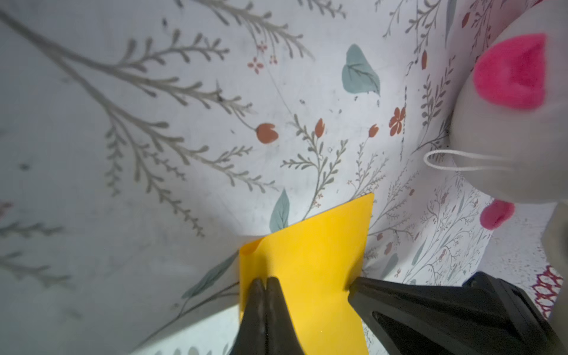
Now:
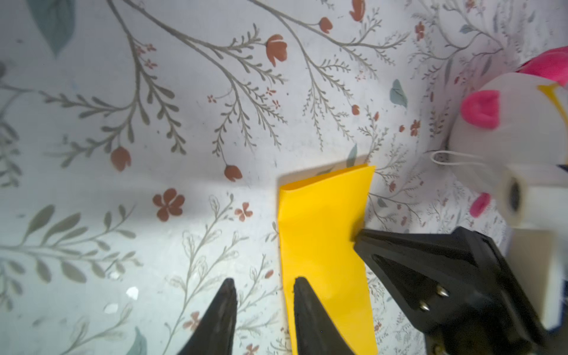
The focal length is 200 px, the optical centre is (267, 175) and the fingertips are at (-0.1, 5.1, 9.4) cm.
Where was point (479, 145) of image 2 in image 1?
[506, 137]
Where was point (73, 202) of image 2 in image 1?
out of view
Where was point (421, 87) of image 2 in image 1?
[404, 48]
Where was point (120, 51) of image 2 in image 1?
out of view
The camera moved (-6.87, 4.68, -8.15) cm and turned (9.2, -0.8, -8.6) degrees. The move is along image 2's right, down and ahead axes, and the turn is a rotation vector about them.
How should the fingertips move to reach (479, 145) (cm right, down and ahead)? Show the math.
In image 1: (506, 137)
Lens distortion: small
Corrected for the turn = (506, 137) rotated by (-9.2, 0.8, 8.6) degrees = (513, 206)
Disparity in y = 206 - 145 = 61 px
Pixels from centre = 206 - 175 = 31 px
Depth = (focal length × move down - pixels from centre × move ahead) / disparity = (200 × 4.68 - 31 × (-8.15)) / 61 = (936 - (-252.65)) / 61 = 1188.65 / 61 = 19.5 cm
Right of the camera ≈ 20.9 cm
Down from the camera ≈ -2.8 cm
Offset = (right, down, depth) - fingertips = (20.9, -2.8, 19.5) - (-0.1, 5.1, 9.4) = (21.0, -7.9, 10.1) cm
Is that point where the fingertips would close? no
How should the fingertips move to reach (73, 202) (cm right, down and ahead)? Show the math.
In image 1: out of view, so can't triangulate
Depth by eye ≈ 9.0 cm
Right of the camera = (x - centre x) × depth / focal length = (73 - 267) × 9.0 / 200 = -8.7 cm
Down from the camera = (y - centre y) × depth / focal length = (202 - 175) × 9.0 / 200 = 1.2 cm
Offset = (right, down, depth) - fingertips = (-8.7, 1.2, 9.0) - (-0.1, 5.1, 9.4) = (-8.6, -3.9, -0.4) cm
Is that point where the fingertips would close? no
